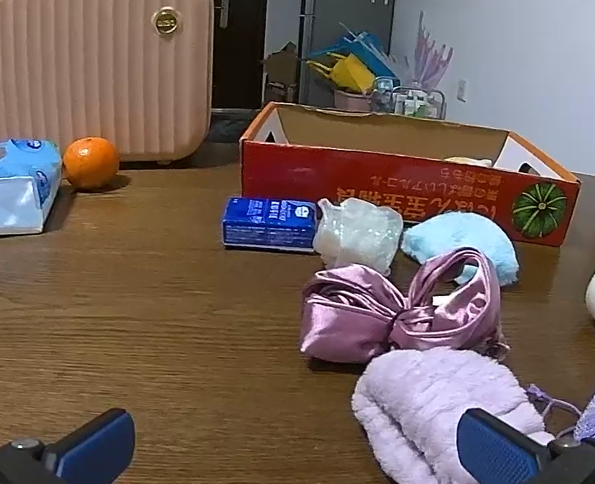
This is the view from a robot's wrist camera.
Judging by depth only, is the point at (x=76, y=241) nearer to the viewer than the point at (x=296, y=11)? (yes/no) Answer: yes
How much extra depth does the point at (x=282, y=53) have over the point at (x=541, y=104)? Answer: 9.5 ft
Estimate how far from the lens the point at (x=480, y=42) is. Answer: 5.7 ft
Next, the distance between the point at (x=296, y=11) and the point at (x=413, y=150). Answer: 13.9 ft
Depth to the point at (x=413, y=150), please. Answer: 2.1 ft
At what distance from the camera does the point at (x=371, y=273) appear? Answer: 0.9 ft
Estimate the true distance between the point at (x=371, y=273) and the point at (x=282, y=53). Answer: 14.1 ft
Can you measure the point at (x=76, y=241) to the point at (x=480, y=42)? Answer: 5.8 ft
